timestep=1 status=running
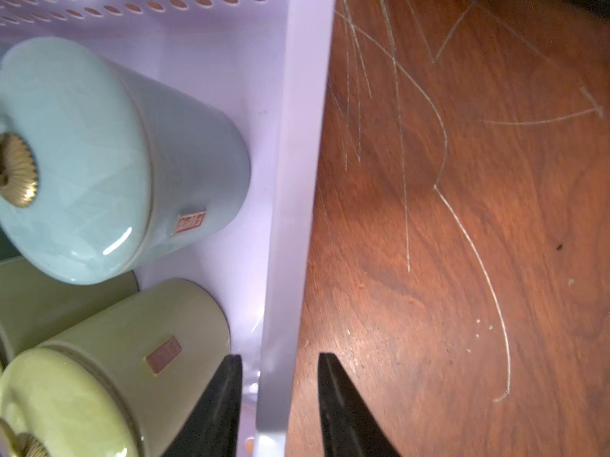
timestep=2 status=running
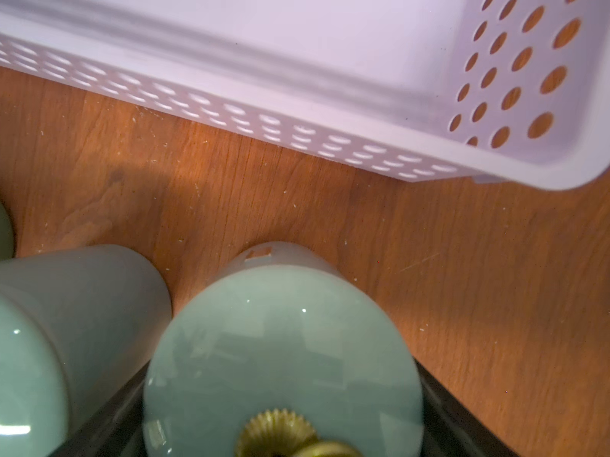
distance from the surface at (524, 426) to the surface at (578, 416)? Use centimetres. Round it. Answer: 3 cm
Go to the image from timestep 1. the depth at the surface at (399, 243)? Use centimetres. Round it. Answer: 14 cm
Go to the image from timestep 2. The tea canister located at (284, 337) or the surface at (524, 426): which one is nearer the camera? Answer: the tea canister located at (284, 337)
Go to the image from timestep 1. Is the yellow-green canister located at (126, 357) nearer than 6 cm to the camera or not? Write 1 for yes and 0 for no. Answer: 0
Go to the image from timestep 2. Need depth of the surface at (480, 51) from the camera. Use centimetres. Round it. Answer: 14 cm
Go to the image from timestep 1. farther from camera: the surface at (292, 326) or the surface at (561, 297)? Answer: the surface at (561, 297)
